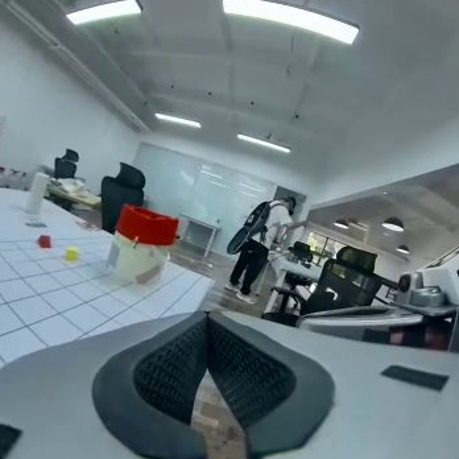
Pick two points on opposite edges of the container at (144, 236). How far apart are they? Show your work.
Real size: about 16.1 cm
Edge pixels: (114, 238), (167, 255)
Apparent size = sqrt((167 - 114)^2 + (255 - 238)^2) = 56 px
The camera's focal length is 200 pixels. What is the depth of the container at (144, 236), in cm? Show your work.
Distance from the camera = focal length * real size / apparent size = 200 * 16.1 / 56 = 57.5 cm
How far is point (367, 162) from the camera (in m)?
2.807
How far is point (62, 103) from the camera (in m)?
3.288
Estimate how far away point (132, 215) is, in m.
0.532
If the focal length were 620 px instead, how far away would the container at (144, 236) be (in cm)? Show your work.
Distance from the camera = focal length * real size / apparent size = 620 * 16.1 / 56 = 178.2 cm
